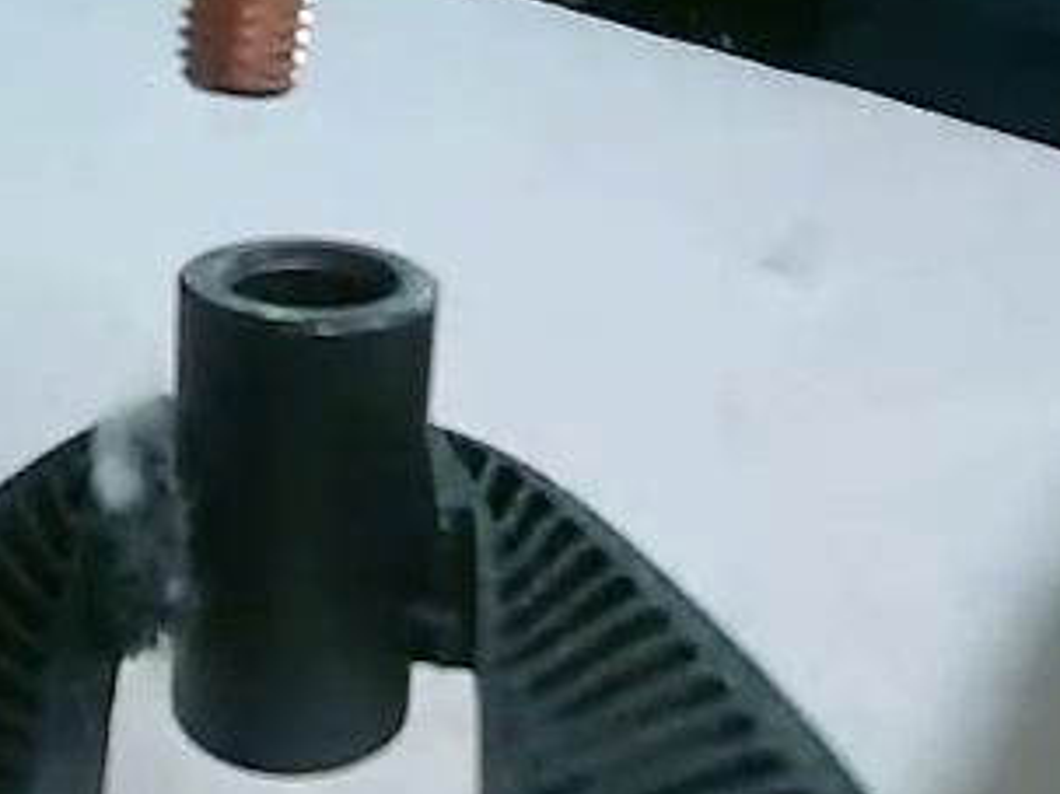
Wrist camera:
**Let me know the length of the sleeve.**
4.2 centimeters

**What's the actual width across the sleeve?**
2.0 centimeters

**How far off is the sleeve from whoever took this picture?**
11.4 centimeters

